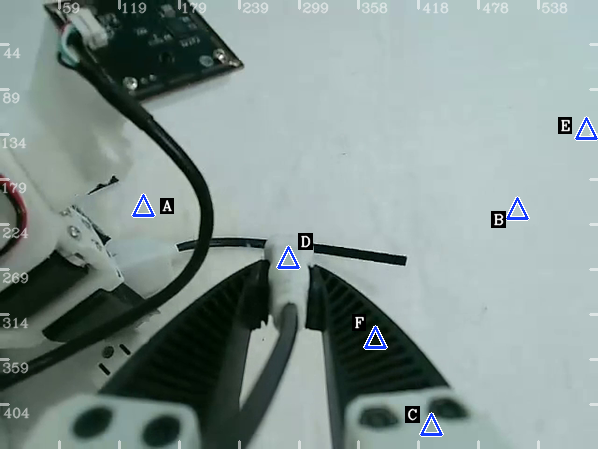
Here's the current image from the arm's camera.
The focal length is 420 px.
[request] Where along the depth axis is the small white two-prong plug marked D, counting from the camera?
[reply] 0.132 m
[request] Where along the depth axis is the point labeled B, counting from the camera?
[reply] 0.262 m
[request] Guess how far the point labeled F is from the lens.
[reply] 0.099 m
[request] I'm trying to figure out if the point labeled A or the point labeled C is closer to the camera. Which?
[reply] The point labeled C
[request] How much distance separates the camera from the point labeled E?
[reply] 0.287 m
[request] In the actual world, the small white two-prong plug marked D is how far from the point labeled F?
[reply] 0.042 m
